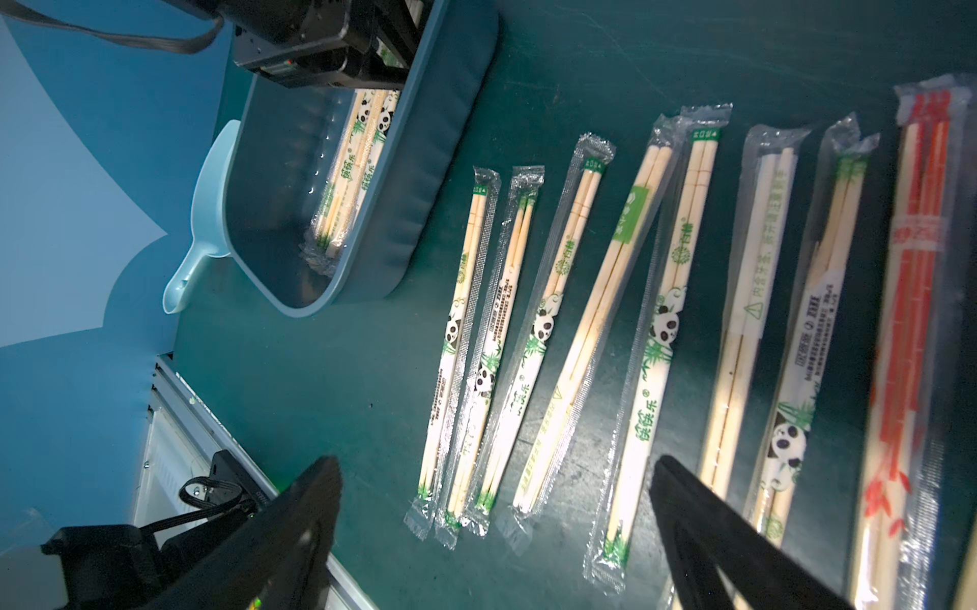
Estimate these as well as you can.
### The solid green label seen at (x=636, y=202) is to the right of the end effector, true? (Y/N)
Y.

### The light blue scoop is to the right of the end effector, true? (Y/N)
N.

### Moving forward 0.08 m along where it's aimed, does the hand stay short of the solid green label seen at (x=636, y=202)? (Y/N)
Y.

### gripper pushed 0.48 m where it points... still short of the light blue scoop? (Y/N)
N.

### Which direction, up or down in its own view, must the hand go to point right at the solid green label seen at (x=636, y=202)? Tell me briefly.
Move the hand up.

